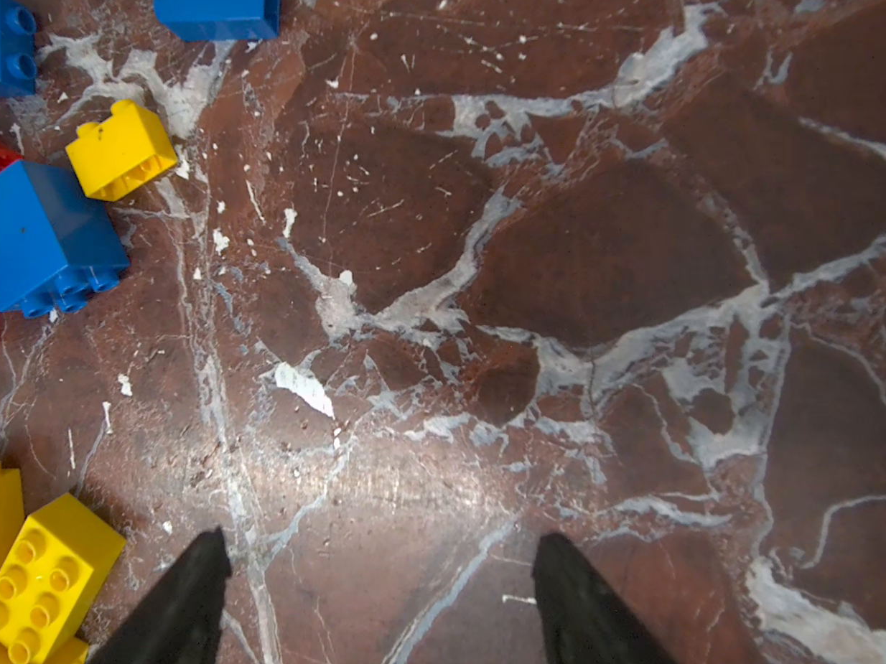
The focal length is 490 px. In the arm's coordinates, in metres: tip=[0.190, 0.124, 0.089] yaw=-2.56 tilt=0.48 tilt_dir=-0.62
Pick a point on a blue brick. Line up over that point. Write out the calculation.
Blue brick: at (44, 245)
Where the gripper would land: (413, 419)
Gap right in the picture ~ -0.120 m
Gap up in the picture ~ 0.060 m
Picture right, in the arm's axes = (cos(yaw), sin(yaw)) = (cos(-2.56), sin(-2.56)) = (-0.836, -0.549)
Picture up, in the arm's axes = (-sin(yaw), cos(yaw)) = (0.549, -0.836)
Move = gap right * picture right + gap up * picture up = -0.120 * (-0.836, -0.549) + 0.060 * (0.549, -0.836) = (0.133, 0.016) m
Target = tip + move = (0.190, 0.124) + (0.133, 0.016) = (0.323, 0.140) m
Length of the move = sqrt(0.133**2 + 0.016**2) = 0.134 m
Lined up already (within 0.02 m)? 0.134 >= 0.02, so no
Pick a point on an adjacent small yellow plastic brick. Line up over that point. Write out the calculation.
Adjacent small yellow plastic brick: at (121, 153)
Where the gripper would land: (413, 419)
Gap right in the picture ~ -0.103 m
Gap up in the picture ~ 0.091 m
Picture right, in the arm's axes = (cos(yaw), sin(yaw)) = (cos(-2.56), sin(-2.56)) = (-0.836, -0.549)
Picture up, in the arm's axes = (-sin(yaw), cos(yaw)) = (0.549, -0.836)
Move = gap right * picture right + gap up * picture up = -0.103 * (-0.836, -0.549) + 0.091 * (0.549, -0.836) = (0.136, -0.020) m
Target = tip + move = (0.190, 0.124) + (0.136, -0.020) = (0.326, 0.104) m
Length of the move = sqrt(0.136**2 + (-0.020)**2) = 0.137 m
Lined up already (within 0.02 m)? 0.137 >= 0.02, so no
